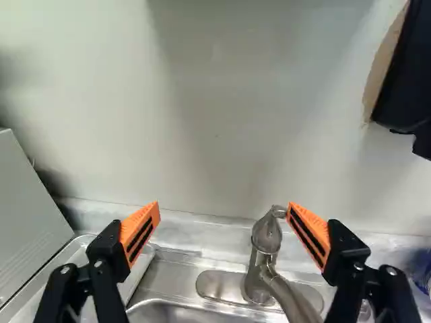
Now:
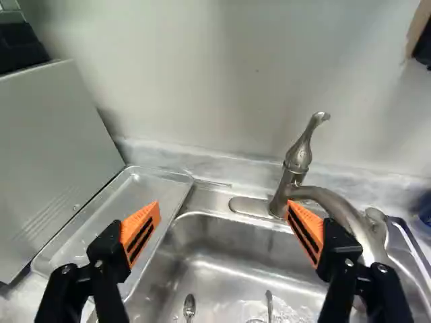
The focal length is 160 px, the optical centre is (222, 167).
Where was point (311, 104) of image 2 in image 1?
[276, 167]
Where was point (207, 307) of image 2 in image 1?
out of view
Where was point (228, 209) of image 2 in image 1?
[195, 292]
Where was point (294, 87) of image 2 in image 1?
[255, 151]
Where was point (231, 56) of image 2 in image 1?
[185, 122]
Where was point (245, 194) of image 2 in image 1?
[217, 265]
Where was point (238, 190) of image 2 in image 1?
[209, 259]
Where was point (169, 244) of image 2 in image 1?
out of view
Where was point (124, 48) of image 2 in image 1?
[73, 113]
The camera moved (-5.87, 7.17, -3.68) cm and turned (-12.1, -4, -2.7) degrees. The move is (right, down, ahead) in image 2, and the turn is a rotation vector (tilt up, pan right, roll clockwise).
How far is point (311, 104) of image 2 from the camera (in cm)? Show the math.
Same point in image 1: (276, 167)
Lens distortion: small
With the camera's turn undone = (276, 167) rotated by (12.1, 4, 2.7) degrees = (291, 135)
Parallax in y = 135 - 104 = 31 px
Pixels from centre = 135 - 167 = -32 px
Depth = (focal length * move down - pixels from centre * move ahead) / parallax = (160 * 7.17 - (-32) * (-3.68)) / 31 = (1147.2 - 117.76) / 31 = 1029.44 / 31 = 33.2 cm
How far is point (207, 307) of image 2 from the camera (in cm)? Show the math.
Same point in image 1: out of view, so can't triangulate
Depth by eye ≈ 41.9 cm
